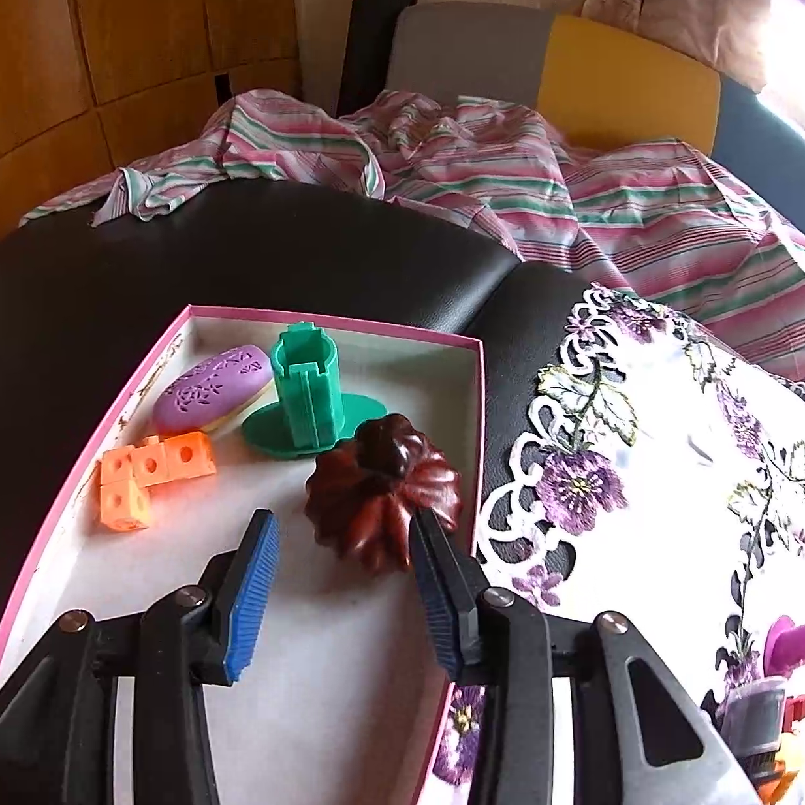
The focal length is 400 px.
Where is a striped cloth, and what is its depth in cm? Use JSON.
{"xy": [483, 153], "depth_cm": 46.7}
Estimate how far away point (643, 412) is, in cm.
21.7
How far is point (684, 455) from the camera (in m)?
0.195
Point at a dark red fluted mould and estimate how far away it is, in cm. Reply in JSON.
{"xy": [385, 492], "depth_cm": 14.1}
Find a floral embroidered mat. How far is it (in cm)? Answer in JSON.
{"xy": [679, 446], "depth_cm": 19.9}
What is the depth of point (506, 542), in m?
0.173
